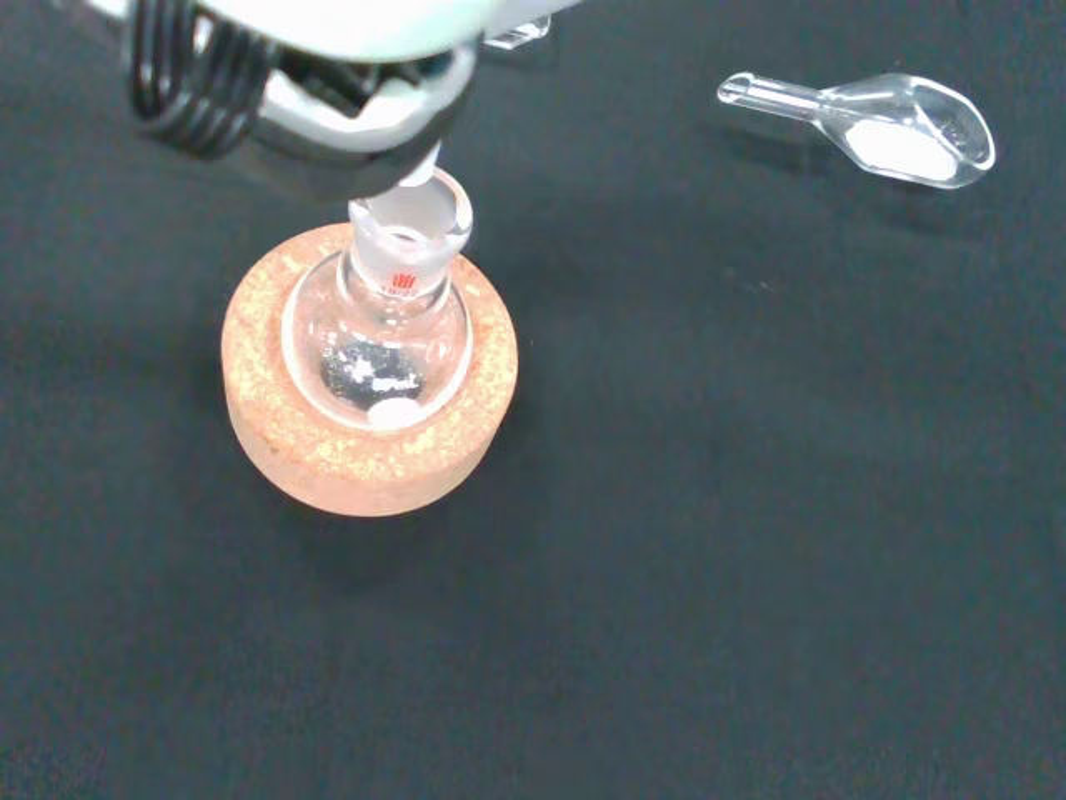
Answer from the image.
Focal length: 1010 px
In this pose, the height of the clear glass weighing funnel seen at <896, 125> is 19 millimeters.
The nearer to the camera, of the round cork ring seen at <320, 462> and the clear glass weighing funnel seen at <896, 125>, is the round cork ring.
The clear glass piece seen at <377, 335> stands 89 millimeters high.
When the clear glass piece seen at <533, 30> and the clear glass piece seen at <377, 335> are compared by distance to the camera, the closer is the clear glass piece seen at <377, 335>.
